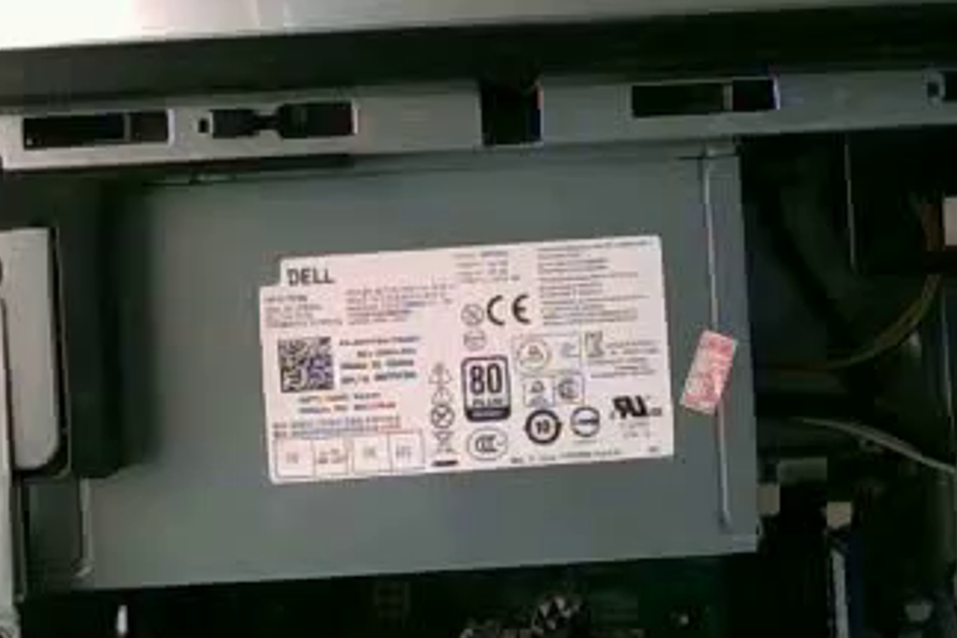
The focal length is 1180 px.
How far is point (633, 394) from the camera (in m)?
0.224
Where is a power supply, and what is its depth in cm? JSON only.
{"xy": [423, 364], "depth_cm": 22.3}
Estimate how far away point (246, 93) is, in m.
0.214
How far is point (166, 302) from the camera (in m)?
0.222
